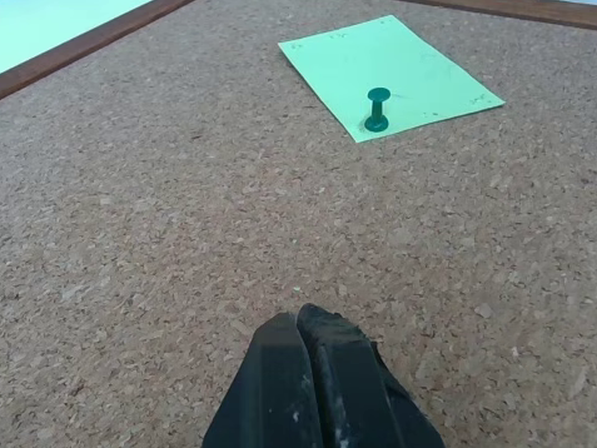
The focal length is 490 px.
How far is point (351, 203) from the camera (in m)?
0.14
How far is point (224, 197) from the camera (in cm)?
14.5
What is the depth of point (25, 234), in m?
0.14
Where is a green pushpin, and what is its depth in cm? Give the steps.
Pixel: (378, 112)
Edges: (376, 132), (378, 88)
Size in pixels = √((378 − 376)² + (132 − 88)²) = 44 px
Real size ≈ 1.4 cm
Distance = focal length × real size / size in pixels = 490 × 1.4 / 44 = 15.6 cm
